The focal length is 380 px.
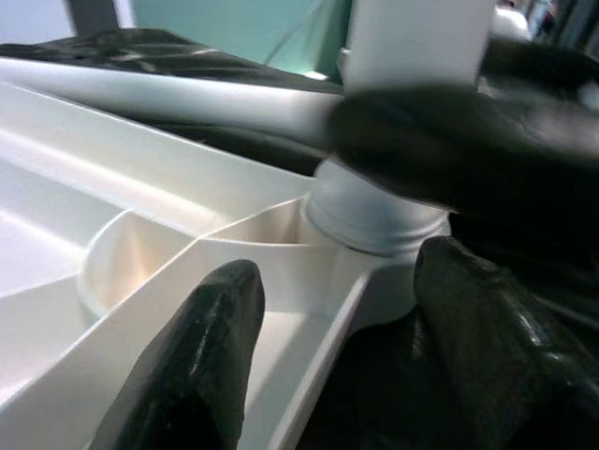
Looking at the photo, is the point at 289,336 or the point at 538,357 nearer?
the point at 538,357

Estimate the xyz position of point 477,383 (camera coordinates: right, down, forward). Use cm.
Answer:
(3.2, 2.8, 6.9)

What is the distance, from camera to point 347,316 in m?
0.113

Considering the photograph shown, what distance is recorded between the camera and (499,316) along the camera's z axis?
0.220ft

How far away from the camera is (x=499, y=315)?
0.067m

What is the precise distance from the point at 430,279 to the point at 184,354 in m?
0.061

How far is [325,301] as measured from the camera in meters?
0.147

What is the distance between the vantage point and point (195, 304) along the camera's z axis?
0.072 meters

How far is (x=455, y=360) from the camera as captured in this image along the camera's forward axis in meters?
0.078

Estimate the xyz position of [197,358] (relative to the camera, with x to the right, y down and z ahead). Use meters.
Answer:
(-0.017, 0.021, 0.061)

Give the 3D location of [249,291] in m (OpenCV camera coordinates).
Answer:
(-0.012, 0.014, 0.087)

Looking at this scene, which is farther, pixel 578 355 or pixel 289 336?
pixel 289 336

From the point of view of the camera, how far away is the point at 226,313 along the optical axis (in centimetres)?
7.3

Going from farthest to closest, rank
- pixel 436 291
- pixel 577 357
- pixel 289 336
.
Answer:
pixel 289 336
pixel 436 291
pixel 577 357

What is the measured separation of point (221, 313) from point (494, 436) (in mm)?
51

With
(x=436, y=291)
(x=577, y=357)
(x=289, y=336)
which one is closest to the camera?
(x=577, y=357)

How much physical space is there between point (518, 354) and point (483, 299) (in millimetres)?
12

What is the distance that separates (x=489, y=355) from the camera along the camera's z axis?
0.220 feet

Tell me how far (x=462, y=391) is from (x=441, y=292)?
2.1 centimetres

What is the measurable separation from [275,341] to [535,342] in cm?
9.5

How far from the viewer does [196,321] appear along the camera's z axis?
67 millimetres

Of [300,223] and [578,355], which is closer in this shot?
[578,355]
